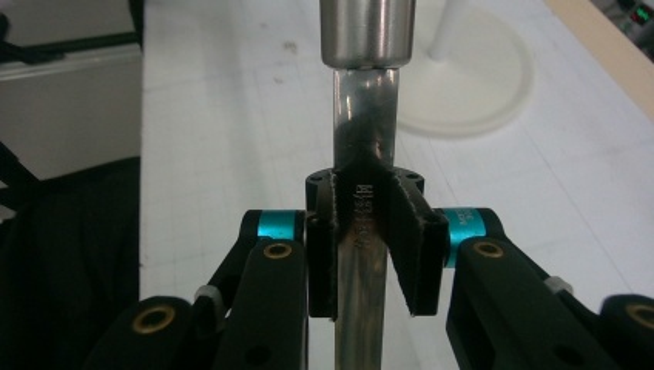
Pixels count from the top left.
> Tell me the distance between the camera and the spot at pixel (267, 270). In m, please. No need to be exact.
0.06
> Tell me the distance between the camera and the spot at pixel (488, 16). In m, please. No need to be exact.
0.40
> Tell me the distance between the camera and the spot at pixel (395, 241). In m, please. No need to be exact.
0.10
> Tell me the distance between the camera and the spot at pixel (111, 154). In m, please. No need to be exact.
1.10
> Tell me the distance between the camera and the spot at pixel (195, 111). In m, please. No need to be exact.
0.35
> Tell me the distance between the camera and the spot at pixel (327, 125). In m, please. No need to be exact.
0.34
> Give me the depth of the spot at pixel (579, 67). In m, please. No need to be exact.
0.37
> Judging from the image, how far is the spot at pixel (267, 270) from the spot at pixel (195, 111), in m? No need to be exact.
0.32
